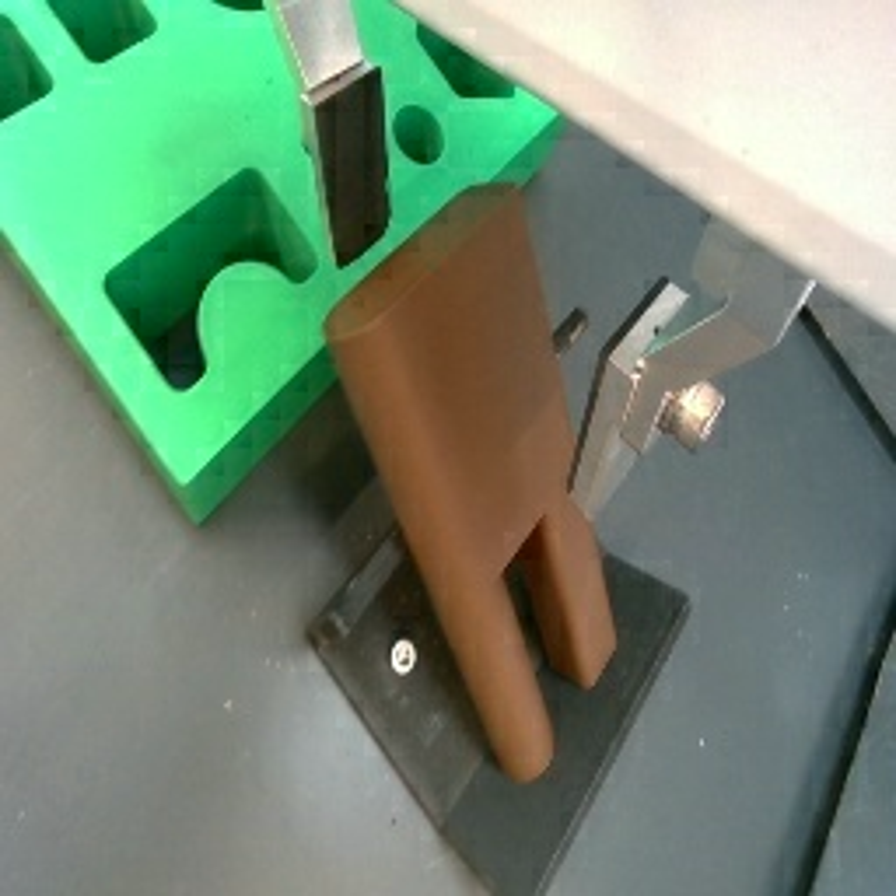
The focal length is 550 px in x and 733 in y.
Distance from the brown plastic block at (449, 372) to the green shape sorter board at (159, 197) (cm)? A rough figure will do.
12 centimeters
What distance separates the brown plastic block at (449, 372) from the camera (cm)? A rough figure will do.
14 centimeters
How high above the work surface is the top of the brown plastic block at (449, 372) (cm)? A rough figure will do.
11 centimeters
